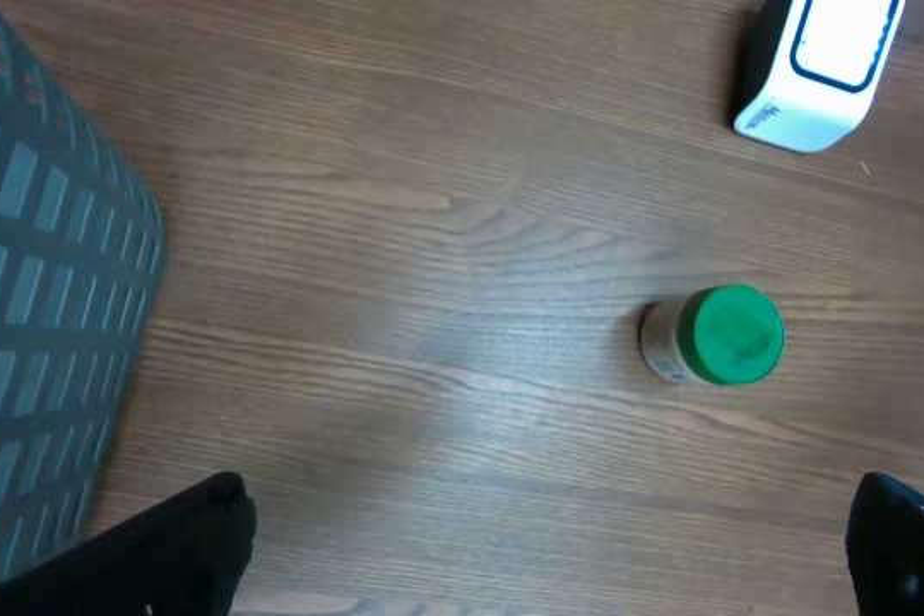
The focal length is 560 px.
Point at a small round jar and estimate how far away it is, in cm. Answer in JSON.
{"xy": [714, 331], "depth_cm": 35.3}
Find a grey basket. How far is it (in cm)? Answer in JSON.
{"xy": [67, 216], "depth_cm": 22.3}
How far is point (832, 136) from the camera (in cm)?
44.6
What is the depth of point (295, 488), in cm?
37.0
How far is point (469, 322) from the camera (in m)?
0.405
